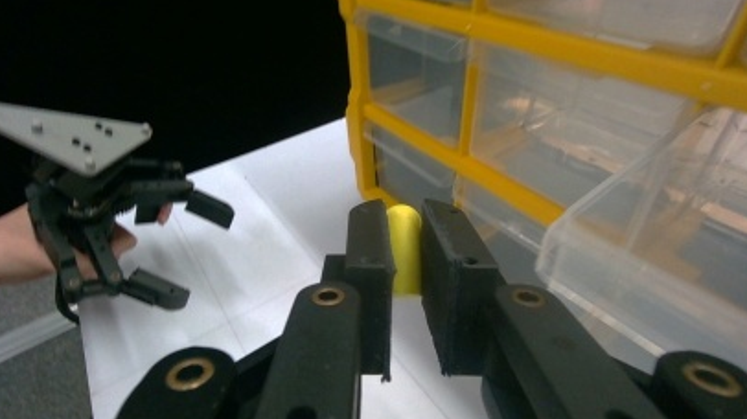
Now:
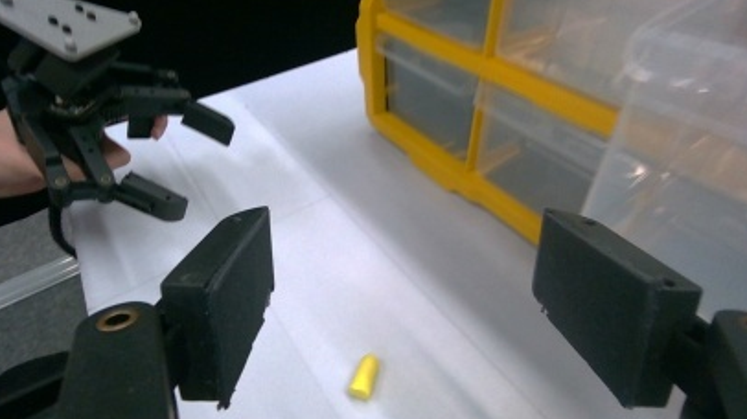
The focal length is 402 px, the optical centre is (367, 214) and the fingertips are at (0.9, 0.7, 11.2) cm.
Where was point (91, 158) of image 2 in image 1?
[102, 257]
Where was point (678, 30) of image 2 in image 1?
[592, 229]
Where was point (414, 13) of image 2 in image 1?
[398, 103]
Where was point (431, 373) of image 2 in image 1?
out of view
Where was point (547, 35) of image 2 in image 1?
[517, 130]
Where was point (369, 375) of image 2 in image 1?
out of view
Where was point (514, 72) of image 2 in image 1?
[486, 172]
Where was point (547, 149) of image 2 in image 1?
[516, 237]
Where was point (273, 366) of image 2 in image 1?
out of view
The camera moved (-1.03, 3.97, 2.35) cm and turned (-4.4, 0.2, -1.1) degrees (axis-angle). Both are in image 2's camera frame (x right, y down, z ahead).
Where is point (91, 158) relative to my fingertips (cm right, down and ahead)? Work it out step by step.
In image 1: (102, 257)
Lens distortion: small
Corrected for the turn = (102, 257) rotated by (4.4, -0.2, 1.1) degrees = (101, 221)
Disparity in y = 221 - 158 = 63 px
Pixels from centre = 221 - 214 = 7 px
Depth = (focal length * move down - pixels from centre * move ahead) / disparity = (402 * 3.97 - 7 * 2.35) / 63 = (1595.94 - 16.45) / 63 = 1579.49 / 63 = 25.1 cm
Right of the camera ~ -17.5 cm
Down from the camera ~ -3.5 cm
Offset = (right, down, depth) - fingertips = (-17.5, -3.5, 25.1) - (0.9, 0.7, 11.2) = (-18.4, -4.2, 13.9) cm
If I closed now, would that point be between the fingertips? no
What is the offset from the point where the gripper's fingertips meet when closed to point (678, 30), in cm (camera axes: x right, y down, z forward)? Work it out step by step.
In image 1: (592, 229)
Lens distortion: small
Corrected for the turn = (592, 229) rotated by (4.4, -0.2, 1.1) degrees = (590, 202)
Disparity in y = 202 - 30 = 172 px
Pixels from centre = 202 - 214 = -12 px
Depth = (focal length * move down - pixels from centre * move ahead) / disparity = (402 * 3.97 - (-12) * 2.35) / 172 = (1595.94 - (-28.2)) / 172 = 1624.14 / 172 = 9.4 cm
Right of the camera = (x - centre x) * depth / focal length = (678 - 367) * 9.4 / 402 = 7.3 cm
Down from the camera = (y - centre y) * depth / focal length = (30 - 214) * 9.4 / 402 = -4.3 cm
Offset = (right, down, depth) - fingertips = (7.3, -4.3, 9.4) - (0.9, 0.7, 11.2) = (6.4, -5.0, -1.8) cm
If I closed now, would that point be between the fingertips? no
